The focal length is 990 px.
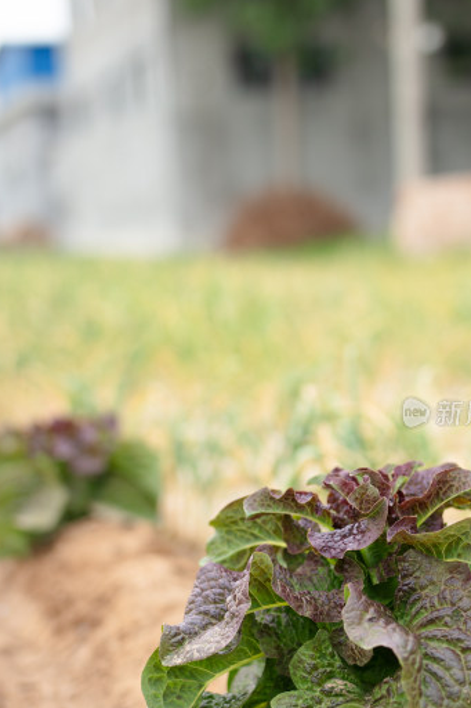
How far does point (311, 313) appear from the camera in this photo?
579cm

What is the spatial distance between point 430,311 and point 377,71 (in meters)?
13.5

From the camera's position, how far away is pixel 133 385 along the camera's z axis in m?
4.13

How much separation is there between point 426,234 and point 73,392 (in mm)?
8551

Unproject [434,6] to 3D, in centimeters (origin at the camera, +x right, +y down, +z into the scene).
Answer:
(358, -623, 1814)

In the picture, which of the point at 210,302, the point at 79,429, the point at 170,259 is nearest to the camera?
the point at 79,429

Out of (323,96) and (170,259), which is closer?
(170,259)

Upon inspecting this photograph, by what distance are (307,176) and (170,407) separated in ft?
46.2

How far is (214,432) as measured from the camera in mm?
3129

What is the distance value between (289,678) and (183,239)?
15.3m

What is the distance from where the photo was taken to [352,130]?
17761mm

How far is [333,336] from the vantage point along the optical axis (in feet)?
15.3

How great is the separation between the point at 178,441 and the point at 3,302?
16.0 ft

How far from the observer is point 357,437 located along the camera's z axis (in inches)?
89.0

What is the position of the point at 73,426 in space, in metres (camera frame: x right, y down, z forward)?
(-0.49, 0.22, 3.03)

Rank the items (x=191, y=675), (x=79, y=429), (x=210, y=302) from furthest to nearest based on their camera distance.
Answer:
(x=210, y=302), (x=79, y=429), (x=191, y=675)

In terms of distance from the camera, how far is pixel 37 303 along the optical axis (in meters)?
7.10

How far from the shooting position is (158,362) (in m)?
4.79

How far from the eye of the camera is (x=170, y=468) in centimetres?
328

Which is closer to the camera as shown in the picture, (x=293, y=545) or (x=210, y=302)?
(x=293, y=545)

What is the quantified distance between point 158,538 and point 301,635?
1.52 m

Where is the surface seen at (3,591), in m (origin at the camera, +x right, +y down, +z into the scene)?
(-0.68, 0.70, 2.89)

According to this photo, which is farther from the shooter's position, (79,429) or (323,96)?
(323,96)
